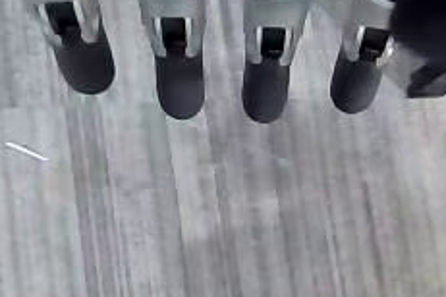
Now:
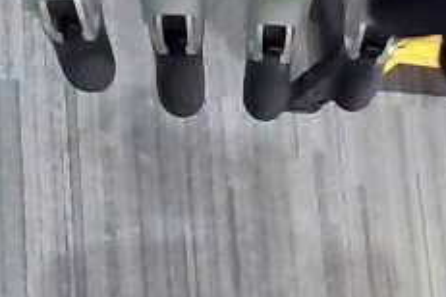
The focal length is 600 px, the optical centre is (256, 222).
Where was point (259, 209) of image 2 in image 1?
[397, 201]
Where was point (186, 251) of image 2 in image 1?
[328, 249]
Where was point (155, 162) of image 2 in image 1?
[292, 165]
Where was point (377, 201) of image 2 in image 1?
out of view
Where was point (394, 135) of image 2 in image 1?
out of view
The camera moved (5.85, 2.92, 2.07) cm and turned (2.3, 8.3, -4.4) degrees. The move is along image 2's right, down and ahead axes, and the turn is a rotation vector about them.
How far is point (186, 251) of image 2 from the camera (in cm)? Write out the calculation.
Same point in image 1: (328, 249)
Lens distortion: small
With the camera's turn undone = (328, 249) rotated by (-2.3, -8.3, 4.4) degrees = (238, 275)
Shift in x = 238 - 186 = 52 px
Pixels from centre = 238 - 256 = -18 px
Depth = (focal length * move right - pixels from centre * move ahead) / shift = (600 * 5.85 - (-18) * 2.07) / 52 = (3510 - (-37.26)) / 52 = 3547.26 / 52 = 68.2 cm
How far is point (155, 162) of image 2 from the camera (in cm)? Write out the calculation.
Same point in image 1: (292, 165)
Lens distortion: small
With the camera's turn undone = (292, 165) rotated by (-2.3, -8.3, 4.4) degrees = (208, 189)
Shift in x = 208 - 155 = 53 px
Pixels from centre = 208 - 256 = -48 px
Depth = (focal length * move right - pixels from centre * move ahead) / shift = (600 * 5.85 - (-48) * 2.07) / 53 = (3510 - (-99.36)) / 53 = 3609.36 / 53 = 68.1 cm
